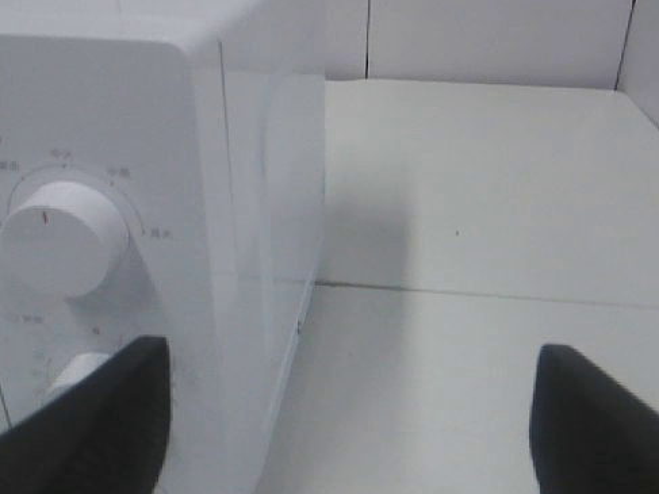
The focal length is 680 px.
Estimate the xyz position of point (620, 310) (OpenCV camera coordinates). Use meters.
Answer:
(0.217, 0.047, 0.503)

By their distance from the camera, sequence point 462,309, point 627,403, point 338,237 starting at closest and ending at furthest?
point 627,403
point 462,309
point 338,237

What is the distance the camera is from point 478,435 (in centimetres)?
39.5

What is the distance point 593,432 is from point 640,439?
0.01 metres

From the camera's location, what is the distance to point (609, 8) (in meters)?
0.88

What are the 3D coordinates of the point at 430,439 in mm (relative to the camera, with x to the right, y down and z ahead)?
(58, 109, 392)

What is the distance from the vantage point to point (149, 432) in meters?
0.11

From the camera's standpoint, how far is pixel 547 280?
1.752 feet

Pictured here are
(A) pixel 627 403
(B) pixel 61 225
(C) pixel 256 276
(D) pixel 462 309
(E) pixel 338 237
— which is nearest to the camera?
(A) pixel 627 403

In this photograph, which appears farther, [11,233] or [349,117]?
[349,117]

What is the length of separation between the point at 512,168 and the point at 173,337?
21.61 inches

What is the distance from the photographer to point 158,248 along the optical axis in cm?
24.0

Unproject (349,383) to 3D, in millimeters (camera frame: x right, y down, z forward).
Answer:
(13, 86, 431)

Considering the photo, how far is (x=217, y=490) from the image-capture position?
0.30 meters

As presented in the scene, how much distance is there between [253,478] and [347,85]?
2.422 ft

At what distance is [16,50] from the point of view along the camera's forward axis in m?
0.21

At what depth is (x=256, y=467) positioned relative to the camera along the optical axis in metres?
0.34

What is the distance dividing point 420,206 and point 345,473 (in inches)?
12.87

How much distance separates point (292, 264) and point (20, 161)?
20.2 cm

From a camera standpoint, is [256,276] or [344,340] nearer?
[256,276]

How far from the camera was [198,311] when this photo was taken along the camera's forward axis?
0.827ft

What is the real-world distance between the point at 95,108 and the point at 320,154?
290mm

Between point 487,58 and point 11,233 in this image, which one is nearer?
point 11,233
